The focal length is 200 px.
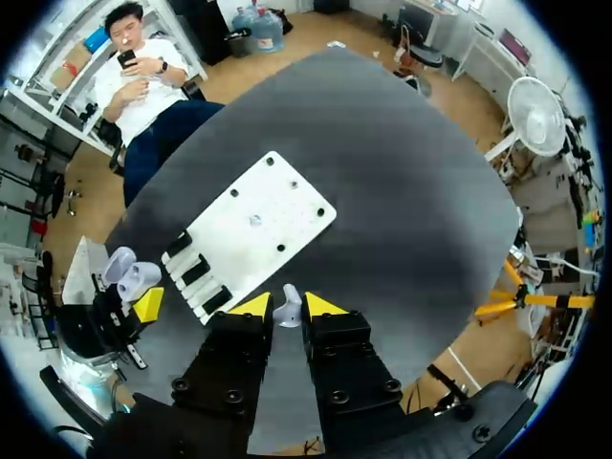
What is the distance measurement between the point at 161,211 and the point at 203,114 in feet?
1.741

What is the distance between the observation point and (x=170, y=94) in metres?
0.738

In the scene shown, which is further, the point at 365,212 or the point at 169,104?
the point at 169,104

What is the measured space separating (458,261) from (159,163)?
103.3 centimetres

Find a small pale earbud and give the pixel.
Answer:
(287, 308)

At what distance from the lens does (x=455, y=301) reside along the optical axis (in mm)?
258

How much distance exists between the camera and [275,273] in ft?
0.999

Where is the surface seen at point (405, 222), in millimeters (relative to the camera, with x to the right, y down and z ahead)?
(181, -1, 295)

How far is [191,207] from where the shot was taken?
0.344m

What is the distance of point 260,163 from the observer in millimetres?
335

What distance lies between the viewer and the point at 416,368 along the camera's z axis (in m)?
0.245

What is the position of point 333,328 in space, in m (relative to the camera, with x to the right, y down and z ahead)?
(0.017, 0.046, 0.079)

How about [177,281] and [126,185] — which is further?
[126,185]

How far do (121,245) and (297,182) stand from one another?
441mm

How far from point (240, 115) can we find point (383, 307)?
1.468 feet

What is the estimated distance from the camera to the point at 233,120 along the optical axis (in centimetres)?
36.9

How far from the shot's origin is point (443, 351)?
24.3cm

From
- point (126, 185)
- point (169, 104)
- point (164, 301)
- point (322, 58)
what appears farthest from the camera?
point (169, 104)
